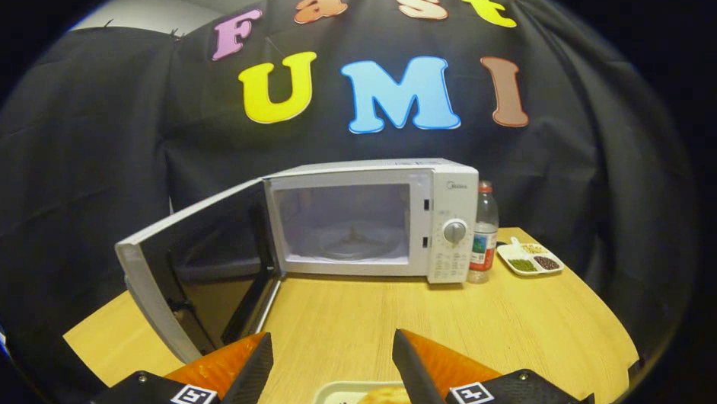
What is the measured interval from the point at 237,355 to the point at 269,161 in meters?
0.836

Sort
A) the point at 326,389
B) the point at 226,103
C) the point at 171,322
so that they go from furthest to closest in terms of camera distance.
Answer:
1. the point at 226,103
2. the point at 326,389
3. the point at 171,322

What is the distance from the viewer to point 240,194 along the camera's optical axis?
34.1 cm

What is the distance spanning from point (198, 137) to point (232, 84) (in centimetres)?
28.3

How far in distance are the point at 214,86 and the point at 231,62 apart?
0.141 meters

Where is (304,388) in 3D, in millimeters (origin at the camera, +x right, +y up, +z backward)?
(-60, -253, -213)

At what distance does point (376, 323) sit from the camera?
346 mm

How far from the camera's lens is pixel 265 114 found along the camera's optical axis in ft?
2.665

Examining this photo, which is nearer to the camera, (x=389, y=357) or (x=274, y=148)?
(x=389, y=357)

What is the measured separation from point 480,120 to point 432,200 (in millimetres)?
500

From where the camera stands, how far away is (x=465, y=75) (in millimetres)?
662

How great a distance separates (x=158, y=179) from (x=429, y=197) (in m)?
1.061

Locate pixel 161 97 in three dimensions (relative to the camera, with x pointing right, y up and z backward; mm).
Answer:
(-854, 605, -772)

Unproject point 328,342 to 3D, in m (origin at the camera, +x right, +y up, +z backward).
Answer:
(-0.040, -0.230, -0.304)

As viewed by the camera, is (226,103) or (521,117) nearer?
(521,117)

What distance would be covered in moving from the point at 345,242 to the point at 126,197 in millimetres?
888

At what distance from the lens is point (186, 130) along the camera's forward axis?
33.04 inches

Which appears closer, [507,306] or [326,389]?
[326,389]

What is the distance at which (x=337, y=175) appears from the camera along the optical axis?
0.429m

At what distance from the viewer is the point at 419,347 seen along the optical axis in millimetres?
106

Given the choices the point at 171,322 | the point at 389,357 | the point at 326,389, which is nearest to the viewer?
the point at 171,322

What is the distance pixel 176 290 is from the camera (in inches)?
6.49

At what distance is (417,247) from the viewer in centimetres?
44.1
